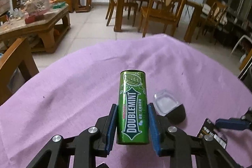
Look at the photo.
Edge to edge, the green Doublemint gum tin located at (x=132, y=107) spans three centimetres.
Measured from the camera, the green Doublemint gum tin located at (x=132, y=107) is eleven centimetres away.
